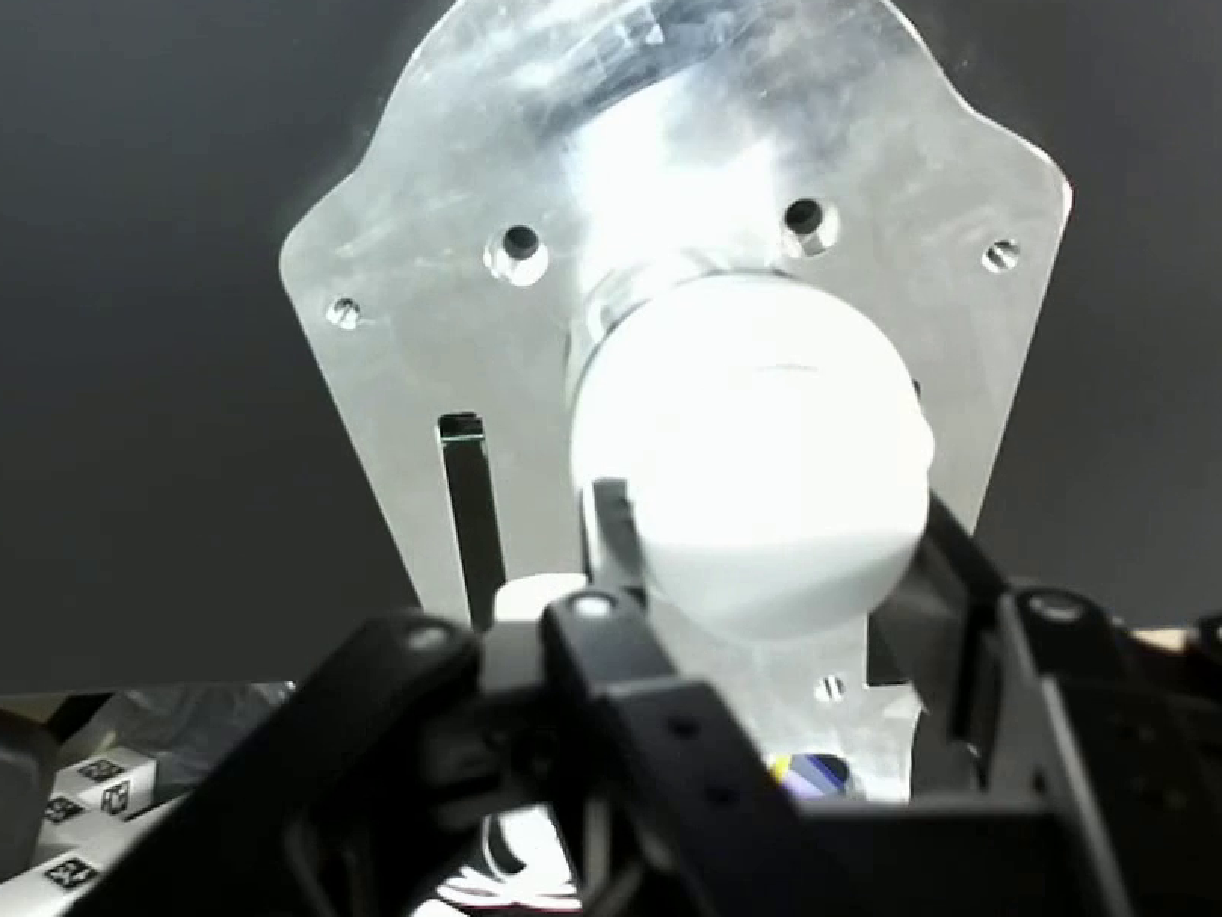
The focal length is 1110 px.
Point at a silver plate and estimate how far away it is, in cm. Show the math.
Position in the image: (669, 80)
Opposite edges: (297, 315), (1057, 169)
Size in the image = √((1057 − 297)² + (315 − 169)²) = 774 px
Real size ≈ 18.4 cm
Depth = focal length × real size / size in the image = 1110 × 18.4 / 774 = 26.4 cm
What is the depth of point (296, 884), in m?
0.086
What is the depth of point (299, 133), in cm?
27.3
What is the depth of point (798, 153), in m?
0.254
